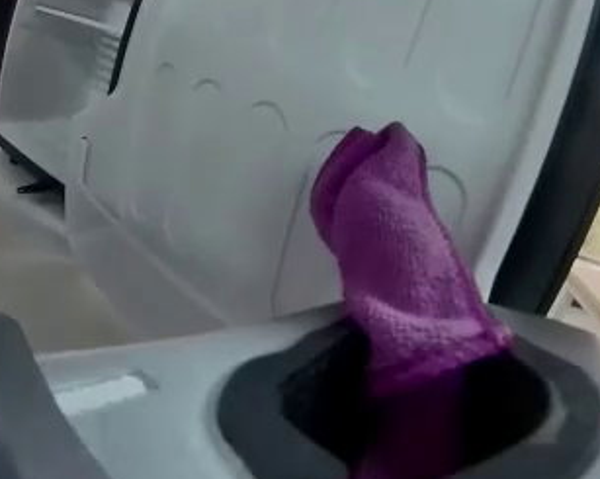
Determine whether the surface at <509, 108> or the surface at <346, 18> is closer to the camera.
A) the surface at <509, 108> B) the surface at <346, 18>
A)
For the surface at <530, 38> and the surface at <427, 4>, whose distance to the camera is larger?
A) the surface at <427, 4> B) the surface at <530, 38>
A)
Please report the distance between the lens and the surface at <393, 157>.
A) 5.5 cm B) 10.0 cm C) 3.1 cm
B)
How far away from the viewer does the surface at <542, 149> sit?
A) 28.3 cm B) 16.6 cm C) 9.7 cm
C)
